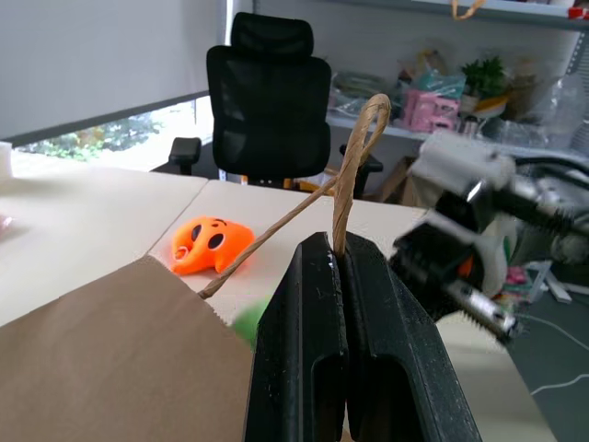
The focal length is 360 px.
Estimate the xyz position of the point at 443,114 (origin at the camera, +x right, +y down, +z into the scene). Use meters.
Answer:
(0.537, -0.386, 1.286)

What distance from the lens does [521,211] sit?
203 mm

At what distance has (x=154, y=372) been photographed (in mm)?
128

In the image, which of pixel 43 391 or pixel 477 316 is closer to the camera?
pixel 43 391

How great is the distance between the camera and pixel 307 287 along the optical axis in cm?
7.0

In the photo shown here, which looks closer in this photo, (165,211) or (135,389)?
(135,389)

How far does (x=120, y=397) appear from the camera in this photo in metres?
0.12

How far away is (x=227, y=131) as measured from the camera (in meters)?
1.16

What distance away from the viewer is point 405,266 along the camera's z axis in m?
0.20

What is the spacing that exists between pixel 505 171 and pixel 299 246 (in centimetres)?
16.1

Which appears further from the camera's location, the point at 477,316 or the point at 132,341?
the point at 477,316

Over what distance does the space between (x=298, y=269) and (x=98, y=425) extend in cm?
9.2

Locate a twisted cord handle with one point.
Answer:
[354,152]

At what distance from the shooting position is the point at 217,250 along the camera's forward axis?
0.40 metres

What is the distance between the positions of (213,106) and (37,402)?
1.12 metres

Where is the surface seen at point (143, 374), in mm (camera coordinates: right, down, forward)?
(-53, 54, 128)

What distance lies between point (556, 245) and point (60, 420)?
0.30m

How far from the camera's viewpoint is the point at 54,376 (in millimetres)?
129
